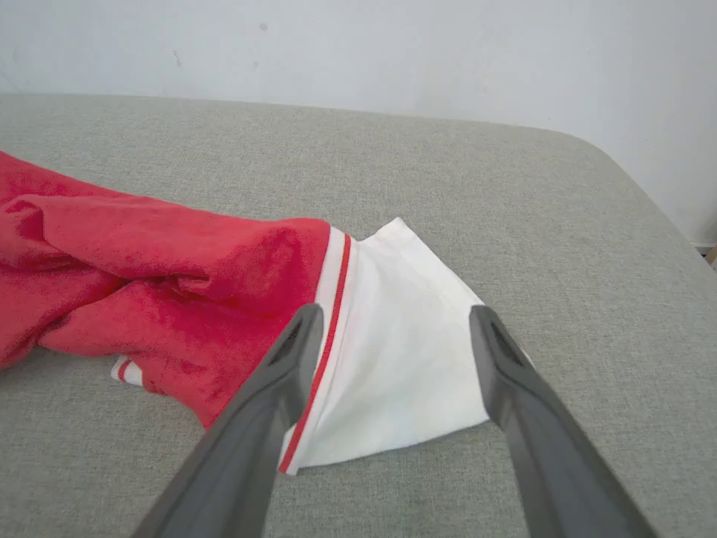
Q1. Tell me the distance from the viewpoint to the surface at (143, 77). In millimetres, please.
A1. I'd say 583 millimetres.

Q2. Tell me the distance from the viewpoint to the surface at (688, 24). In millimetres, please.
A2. I'd say 468 millimetres.

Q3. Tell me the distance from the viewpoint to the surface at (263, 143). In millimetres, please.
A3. I'd say 344 millimetres.

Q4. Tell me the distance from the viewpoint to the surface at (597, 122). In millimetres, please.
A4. I'd say 572 millimetres.

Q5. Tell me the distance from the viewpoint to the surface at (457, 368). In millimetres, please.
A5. I'd say 188 millimetres.

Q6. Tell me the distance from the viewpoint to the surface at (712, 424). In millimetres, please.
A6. I'd say 174 millimetres.

